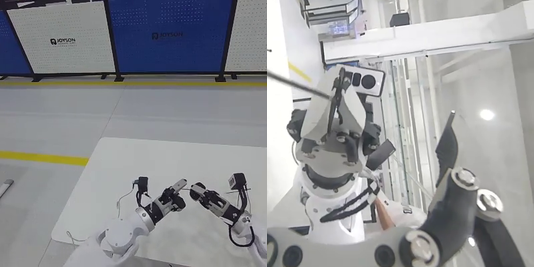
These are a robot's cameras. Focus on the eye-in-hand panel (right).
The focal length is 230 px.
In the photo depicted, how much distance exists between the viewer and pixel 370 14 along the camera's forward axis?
14.303 ft

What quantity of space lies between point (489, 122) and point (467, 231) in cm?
417.1

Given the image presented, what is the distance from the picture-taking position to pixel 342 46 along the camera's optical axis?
3.42 m

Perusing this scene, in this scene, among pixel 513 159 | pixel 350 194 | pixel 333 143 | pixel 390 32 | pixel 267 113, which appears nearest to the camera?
pixel 333 143

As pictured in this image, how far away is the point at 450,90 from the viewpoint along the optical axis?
4704mm

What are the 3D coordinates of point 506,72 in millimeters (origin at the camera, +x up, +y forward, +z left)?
(882, 3526, -1452)

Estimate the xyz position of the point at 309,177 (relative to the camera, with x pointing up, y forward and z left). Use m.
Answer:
(-0.054, 0.255, 0.106)

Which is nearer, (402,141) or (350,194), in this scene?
(350,194)

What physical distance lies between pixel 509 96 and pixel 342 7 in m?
2.95

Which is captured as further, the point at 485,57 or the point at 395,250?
the point at 485,57

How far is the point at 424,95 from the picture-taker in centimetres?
521.0

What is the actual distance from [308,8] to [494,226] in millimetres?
4322

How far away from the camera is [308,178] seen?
25.9 cm

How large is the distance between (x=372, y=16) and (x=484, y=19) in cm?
229.4

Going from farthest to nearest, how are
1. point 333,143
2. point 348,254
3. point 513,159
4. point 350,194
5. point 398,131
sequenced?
point 398,131
point 513,159
point 350,194
point 333,143
point 348,254

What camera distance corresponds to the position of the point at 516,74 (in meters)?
3.42

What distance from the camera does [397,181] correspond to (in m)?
5.76

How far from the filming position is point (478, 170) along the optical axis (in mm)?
101

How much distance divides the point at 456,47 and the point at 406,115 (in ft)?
8.03

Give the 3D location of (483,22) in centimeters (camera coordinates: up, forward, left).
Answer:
(141.7, 302.7, -104.1)

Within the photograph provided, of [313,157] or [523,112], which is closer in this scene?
[313,157]

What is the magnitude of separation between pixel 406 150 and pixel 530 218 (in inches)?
103.25

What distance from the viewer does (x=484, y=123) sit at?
413.3cm
